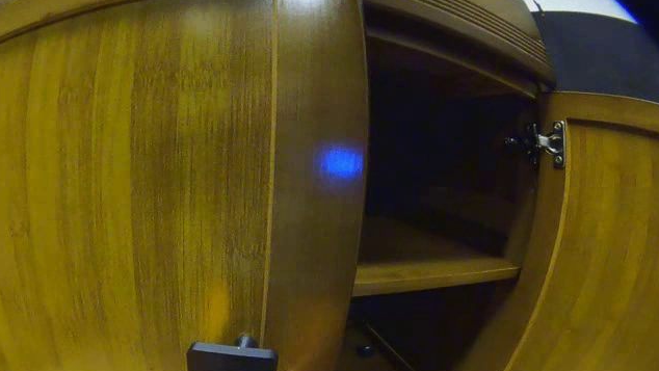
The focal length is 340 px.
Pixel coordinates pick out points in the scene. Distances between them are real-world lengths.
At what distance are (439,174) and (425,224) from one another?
7.9 cm

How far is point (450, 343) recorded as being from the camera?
390mm

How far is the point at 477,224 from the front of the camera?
13.95 inches

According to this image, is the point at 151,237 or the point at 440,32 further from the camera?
the point at 440,32

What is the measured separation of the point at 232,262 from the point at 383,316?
50.6 cm

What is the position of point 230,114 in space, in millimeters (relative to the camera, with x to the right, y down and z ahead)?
(-33, -29, 112)

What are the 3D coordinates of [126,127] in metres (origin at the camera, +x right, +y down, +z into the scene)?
(-0.070, -0.027, 0.102)

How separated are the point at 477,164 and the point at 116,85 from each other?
36.3 centimetres

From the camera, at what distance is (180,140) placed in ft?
0.36

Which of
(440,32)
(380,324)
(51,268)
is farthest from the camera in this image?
(380,324)

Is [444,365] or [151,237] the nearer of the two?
[151,237]

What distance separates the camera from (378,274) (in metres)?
0.24

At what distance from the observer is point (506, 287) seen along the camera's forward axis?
328mm

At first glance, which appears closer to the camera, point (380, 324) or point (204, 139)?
point (204, 139)

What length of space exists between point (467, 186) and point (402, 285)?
0.20 meters

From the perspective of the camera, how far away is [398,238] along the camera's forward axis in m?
0.37

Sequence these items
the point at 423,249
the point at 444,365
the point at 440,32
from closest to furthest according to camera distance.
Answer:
the point at 440,32 → the point at 423,249 → the point at 444,365

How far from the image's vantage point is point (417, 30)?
0.21m

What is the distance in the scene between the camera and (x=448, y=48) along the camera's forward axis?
222mm

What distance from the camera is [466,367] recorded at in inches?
13.69

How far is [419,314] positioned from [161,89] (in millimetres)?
490

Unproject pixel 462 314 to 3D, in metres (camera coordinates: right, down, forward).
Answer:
(0.186, 0.174, 0.387)

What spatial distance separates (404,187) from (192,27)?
0.42m
